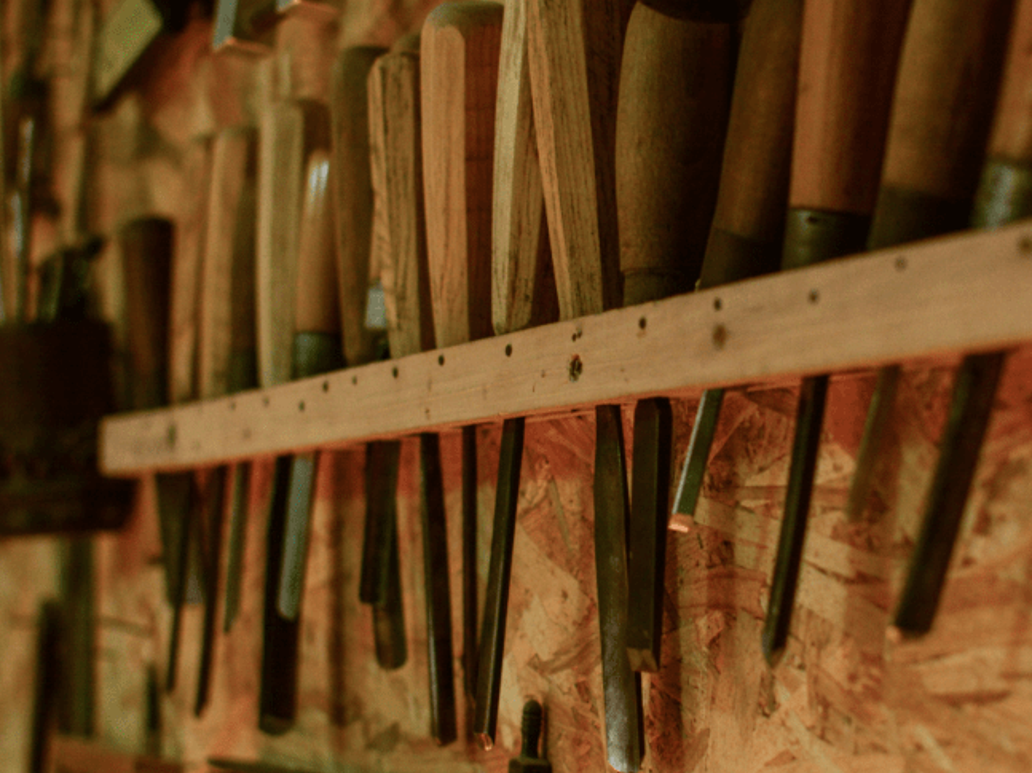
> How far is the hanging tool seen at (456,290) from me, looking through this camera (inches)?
22 inches
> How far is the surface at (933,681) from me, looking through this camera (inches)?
18 inches
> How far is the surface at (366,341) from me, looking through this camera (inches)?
24 inches
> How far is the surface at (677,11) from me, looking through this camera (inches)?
19 inches
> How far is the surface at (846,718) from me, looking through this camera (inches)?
19 inches
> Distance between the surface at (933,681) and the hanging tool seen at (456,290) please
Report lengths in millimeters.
224 millimeters
